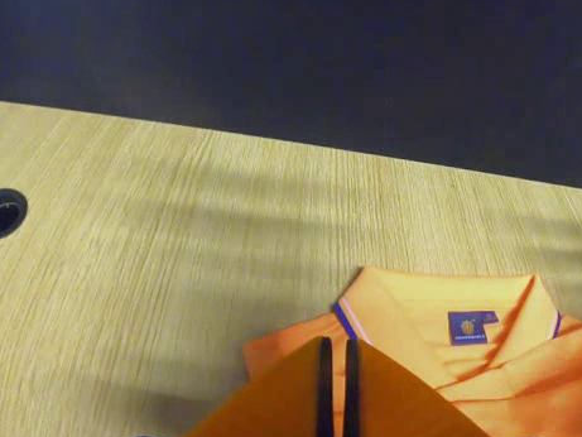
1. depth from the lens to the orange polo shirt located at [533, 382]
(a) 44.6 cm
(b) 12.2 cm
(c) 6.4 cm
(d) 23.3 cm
(d) 23.3 cm
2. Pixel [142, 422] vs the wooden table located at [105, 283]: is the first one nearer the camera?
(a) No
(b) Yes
(b) Yes
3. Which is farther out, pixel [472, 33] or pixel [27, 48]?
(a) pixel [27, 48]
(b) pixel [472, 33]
(a) pixel [27, 48]
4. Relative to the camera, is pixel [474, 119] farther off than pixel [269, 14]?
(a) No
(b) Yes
(b) Yes
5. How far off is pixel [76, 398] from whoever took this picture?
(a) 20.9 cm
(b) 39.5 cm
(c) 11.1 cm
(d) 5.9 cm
(a) 20.9 cm
